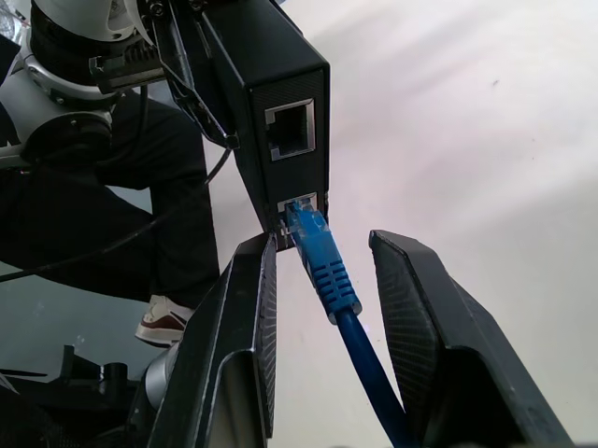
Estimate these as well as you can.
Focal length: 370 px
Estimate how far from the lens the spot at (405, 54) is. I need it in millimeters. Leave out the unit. 313
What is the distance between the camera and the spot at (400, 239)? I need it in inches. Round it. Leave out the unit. 3
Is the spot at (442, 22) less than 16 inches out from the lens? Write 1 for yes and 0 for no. 1
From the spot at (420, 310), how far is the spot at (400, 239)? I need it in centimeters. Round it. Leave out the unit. 3
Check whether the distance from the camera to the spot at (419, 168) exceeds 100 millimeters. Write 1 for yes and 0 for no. 1
